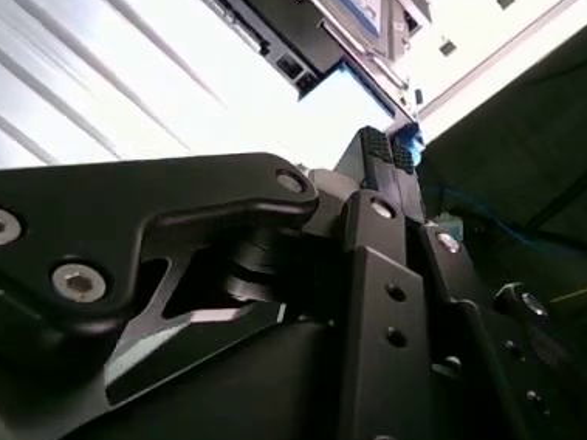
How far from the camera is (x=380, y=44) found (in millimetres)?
216

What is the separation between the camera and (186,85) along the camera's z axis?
374 mm

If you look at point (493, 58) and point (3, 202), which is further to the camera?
point (493, 58)

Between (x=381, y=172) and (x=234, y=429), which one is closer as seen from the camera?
(x=234, y=429)

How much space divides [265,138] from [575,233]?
1.15m

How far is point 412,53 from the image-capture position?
0.35 metres

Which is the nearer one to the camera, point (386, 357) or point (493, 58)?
point (386, 357)

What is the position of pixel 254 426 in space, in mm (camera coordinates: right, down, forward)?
(-4, 24, 71)

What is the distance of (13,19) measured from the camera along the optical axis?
1.186 ft

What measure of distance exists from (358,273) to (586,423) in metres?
0.05

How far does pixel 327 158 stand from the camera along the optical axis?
39.1cm

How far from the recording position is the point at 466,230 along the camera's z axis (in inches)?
53.96

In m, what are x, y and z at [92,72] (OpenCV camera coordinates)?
(-0.120, -0.089, 0.375)

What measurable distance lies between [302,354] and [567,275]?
1478 millimetres

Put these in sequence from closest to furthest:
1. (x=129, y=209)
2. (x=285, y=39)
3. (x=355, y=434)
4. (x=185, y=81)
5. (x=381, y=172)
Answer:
(x=355, y=434) < (x=129, y=209) < (x=381, y=172) < (x=285, y=39) < (x=185, y=81)

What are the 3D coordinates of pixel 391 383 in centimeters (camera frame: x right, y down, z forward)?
(1.2, 2.0, 7.6)

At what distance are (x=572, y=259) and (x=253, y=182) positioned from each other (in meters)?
1.44

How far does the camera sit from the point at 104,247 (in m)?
0.08

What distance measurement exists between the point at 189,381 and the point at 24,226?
28 mm

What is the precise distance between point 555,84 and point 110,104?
1024 mm

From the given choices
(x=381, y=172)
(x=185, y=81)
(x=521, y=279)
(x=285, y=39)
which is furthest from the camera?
(x=521, y=279)

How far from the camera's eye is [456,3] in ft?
1.06

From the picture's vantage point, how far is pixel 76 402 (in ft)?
0.24
